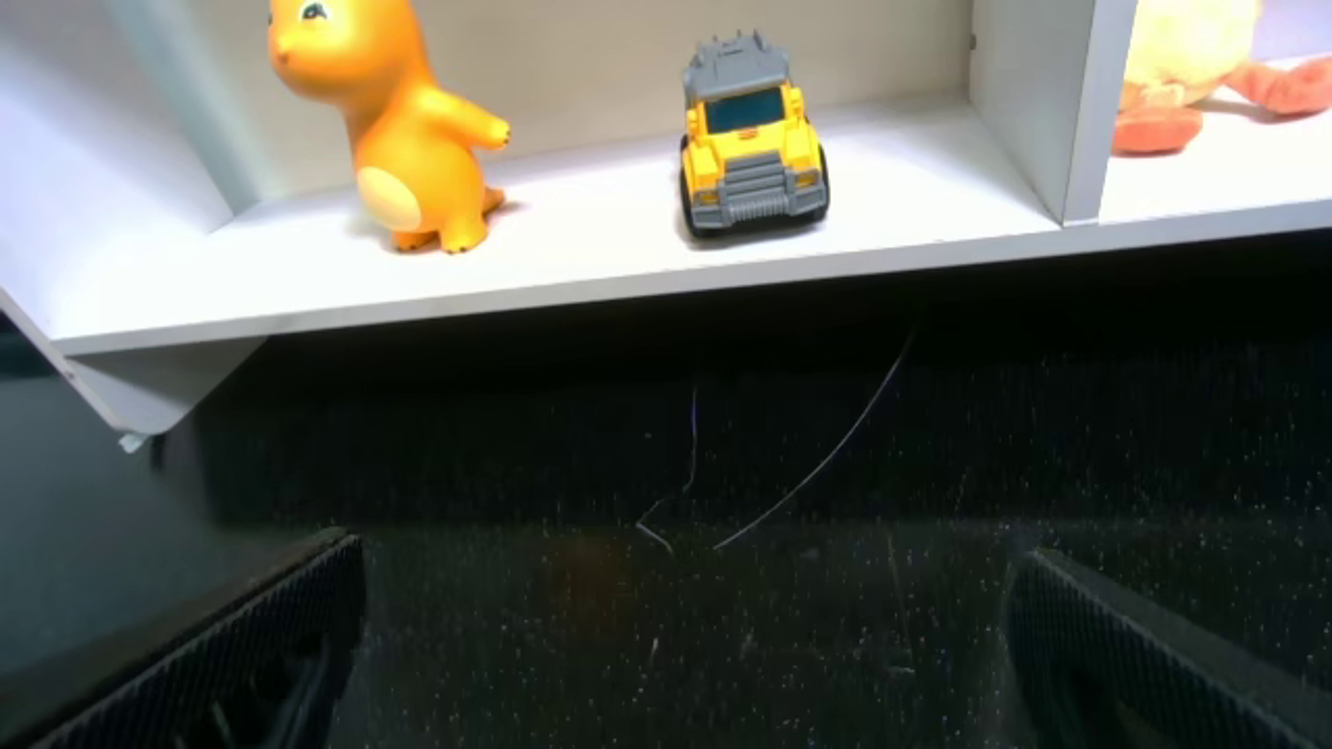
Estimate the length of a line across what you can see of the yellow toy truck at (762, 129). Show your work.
Real span ≈ 5.3 cm
Edges: (684, 140), (807, 123)
Span in pixels = √((807 − 684)² + (140 − 123)²) = 124 px
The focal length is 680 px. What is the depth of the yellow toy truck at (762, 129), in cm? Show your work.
Distance from the camera = focal length × real span ÷ span in pixels = 680 × 5.3 ÷ 124 = 29.1 cm
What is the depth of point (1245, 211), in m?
0.244
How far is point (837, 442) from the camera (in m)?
0.317
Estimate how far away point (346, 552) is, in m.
0.094
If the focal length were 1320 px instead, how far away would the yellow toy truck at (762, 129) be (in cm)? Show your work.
Distance from the camera = focal length × real span ÷ span in pixels = 1320 × 5.3 ÷ 124 = 56.4 cm
